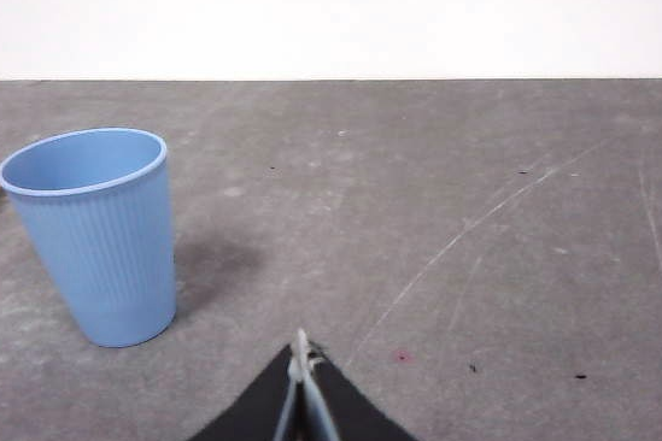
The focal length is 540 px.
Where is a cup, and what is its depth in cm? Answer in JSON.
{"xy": [97, 234], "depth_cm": 26.2}
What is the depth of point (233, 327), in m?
0.323
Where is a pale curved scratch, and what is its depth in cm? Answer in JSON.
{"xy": [431, 263], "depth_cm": 36.7}
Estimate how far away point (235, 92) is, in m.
0.711
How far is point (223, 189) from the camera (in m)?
0.475
